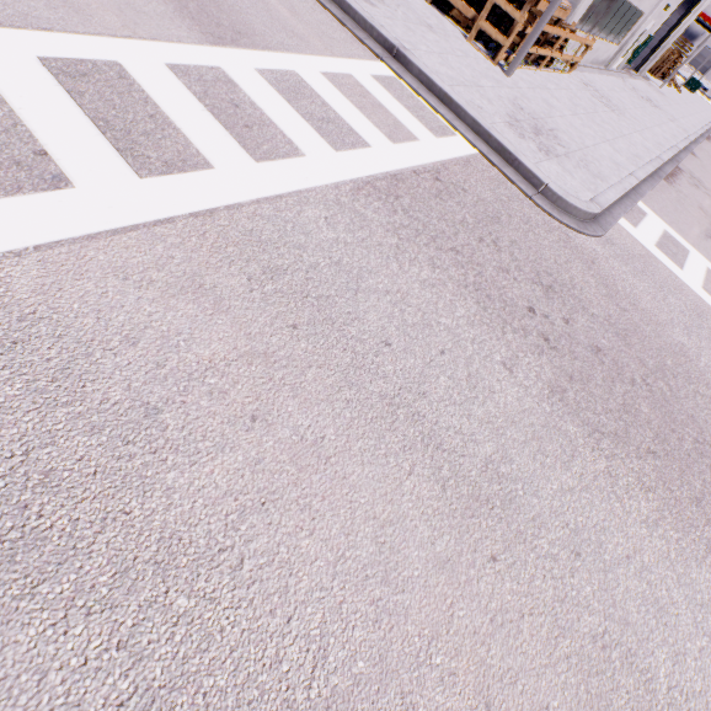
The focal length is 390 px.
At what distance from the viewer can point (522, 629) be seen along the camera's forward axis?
2906mm

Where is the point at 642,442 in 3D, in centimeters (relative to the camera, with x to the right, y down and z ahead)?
(352, 108, 492)

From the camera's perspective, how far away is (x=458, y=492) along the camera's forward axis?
333cm

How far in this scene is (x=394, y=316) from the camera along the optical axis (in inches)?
166

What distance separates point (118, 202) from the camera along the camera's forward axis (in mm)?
3456

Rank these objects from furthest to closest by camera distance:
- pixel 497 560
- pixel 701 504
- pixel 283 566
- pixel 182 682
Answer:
pixel 701 504 > pixel 497 560 > pixel 283 566 > pixel 182 682

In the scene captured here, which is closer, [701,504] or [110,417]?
[110,417]

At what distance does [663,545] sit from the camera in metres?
4.07

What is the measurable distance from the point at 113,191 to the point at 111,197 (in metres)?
0.09

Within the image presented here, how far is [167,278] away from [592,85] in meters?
21.0

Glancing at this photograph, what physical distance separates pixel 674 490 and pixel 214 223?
590 cm

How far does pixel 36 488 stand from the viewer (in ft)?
6.93

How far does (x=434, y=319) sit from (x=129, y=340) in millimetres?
3044

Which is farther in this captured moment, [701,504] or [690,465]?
[690,465]

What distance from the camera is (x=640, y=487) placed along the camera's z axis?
4.42 m

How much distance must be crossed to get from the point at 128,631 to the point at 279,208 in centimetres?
390

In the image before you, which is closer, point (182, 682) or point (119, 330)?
point (182, 682)

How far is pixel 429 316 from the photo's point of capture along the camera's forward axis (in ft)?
14.7

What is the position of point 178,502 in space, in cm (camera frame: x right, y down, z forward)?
(-110, 92, 238)

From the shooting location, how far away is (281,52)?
6579 millimetres

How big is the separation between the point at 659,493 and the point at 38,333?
6123 millimetres

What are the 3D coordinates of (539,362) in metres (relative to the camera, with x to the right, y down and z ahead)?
(2.25, 0.09, 4.91)

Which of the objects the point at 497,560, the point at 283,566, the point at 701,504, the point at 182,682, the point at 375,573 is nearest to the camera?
the point at 182,682
